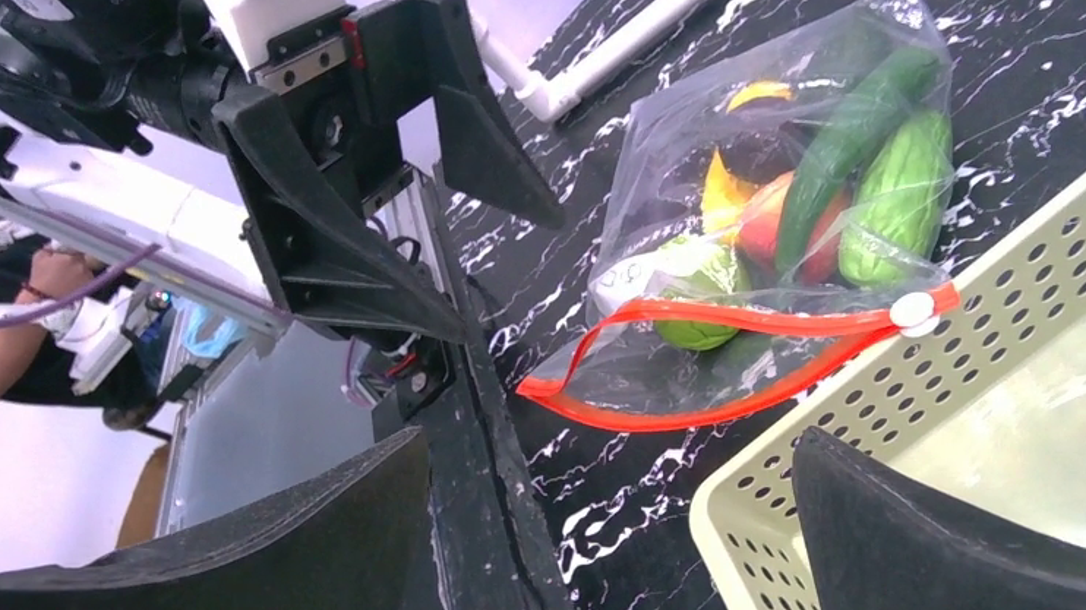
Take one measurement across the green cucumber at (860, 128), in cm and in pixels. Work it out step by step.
Actual size ~ 12.8 cm
Edge pixels: (777, 237), (922, 49)
Size in pixels = sqrt((922 - 777)**2 + (237 - 49)**2) = 237 px
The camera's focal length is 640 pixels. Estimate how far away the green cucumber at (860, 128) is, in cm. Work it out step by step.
Distance = focal length * actual size / size in pixels = 640 * 12.8 / 237 = 34.6 cm
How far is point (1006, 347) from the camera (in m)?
0.28
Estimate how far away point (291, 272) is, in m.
0.27
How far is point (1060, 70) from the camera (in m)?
0.35
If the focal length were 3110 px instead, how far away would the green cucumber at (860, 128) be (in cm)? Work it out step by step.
Distance = focal length * actual size / size in pixels = 3110 * 12.8 / 237 = 168.0 cm
